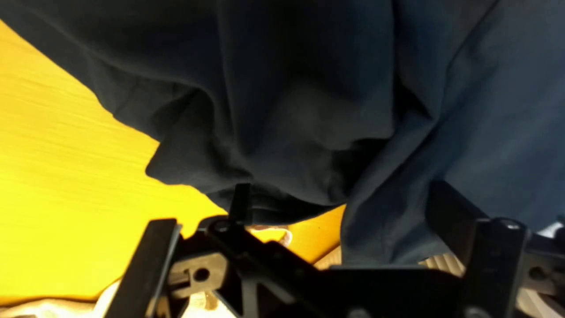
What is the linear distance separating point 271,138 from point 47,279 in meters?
0.254

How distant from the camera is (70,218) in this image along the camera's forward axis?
0.214 m

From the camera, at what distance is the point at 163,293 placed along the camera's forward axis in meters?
0.086

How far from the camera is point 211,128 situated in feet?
0.477

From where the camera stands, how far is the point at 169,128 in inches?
5.83

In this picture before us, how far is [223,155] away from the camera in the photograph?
0.159 m

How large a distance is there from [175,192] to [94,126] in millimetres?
65

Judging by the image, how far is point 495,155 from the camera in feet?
0.482

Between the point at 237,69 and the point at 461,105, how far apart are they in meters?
0.101

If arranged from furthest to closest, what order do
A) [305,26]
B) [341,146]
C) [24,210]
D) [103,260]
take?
[103,260]
[24,210]
[341,146]
[305,26]

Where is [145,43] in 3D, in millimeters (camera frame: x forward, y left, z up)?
(115, 49, 42)

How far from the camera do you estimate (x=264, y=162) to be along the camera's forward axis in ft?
0.502

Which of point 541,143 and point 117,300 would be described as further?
point 541,143

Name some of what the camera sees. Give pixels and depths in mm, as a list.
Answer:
- clothing (304, 110): 139 mm

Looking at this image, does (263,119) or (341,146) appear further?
(341,146)

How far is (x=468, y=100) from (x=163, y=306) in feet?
0.471

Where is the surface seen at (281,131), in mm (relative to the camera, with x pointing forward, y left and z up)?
(145, 0, 13)

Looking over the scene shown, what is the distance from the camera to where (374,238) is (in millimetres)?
163
